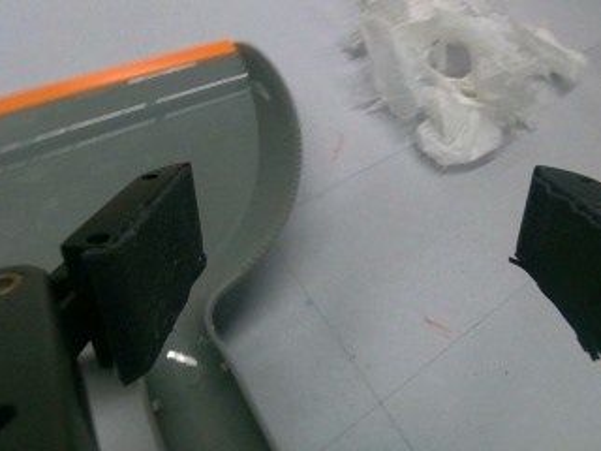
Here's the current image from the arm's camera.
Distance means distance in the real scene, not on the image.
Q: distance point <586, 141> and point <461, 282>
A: About 131 mm.
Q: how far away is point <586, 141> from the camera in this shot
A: 227 mm or so.
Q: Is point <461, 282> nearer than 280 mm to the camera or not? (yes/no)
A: yes
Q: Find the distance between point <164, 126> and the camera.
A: I'd estimate 208 mm.
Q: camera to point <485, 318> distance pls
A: Looks like 175 mm.
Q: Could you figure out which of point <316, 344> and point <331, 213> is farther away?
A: I'd go with point <331, 213>.
